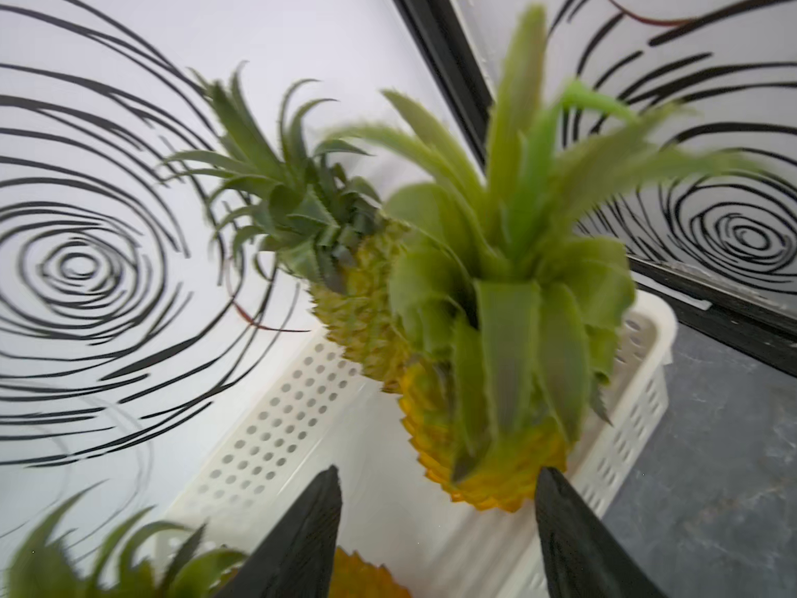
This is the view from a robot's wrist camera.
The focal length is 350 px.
To face the pineapple at 315,221 head-on, the hand should translate 69 millimeters left and 32 millimeters up.
The lateral move that lines the hand up with the white basket at 322,420 is 119 millimeters left.
Along the gripper's pointing direction, the pineapple at 315,221 lies ahead of the fingertips by 123 millimeters.
